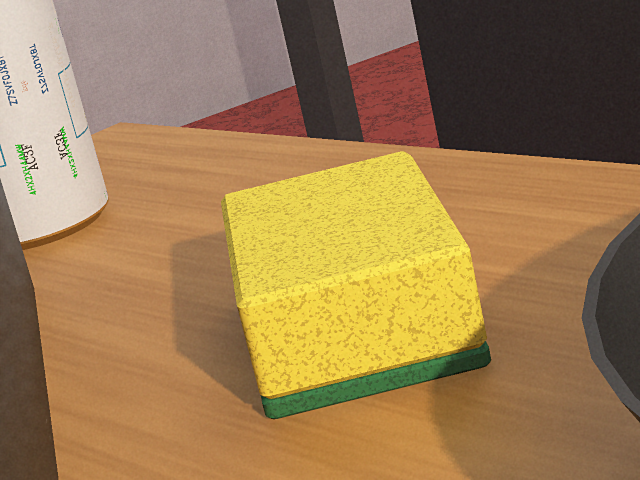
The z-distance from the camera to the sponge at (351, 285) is 40.3 cm.
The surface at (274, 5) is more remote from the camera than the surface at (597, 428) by 395.2 cm.
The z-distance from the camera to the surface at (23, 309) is 46.7 cm.
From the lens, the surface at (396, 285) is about 40.4 cm away.
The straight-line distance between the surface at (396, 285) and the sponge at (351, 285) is 1.3 cm.
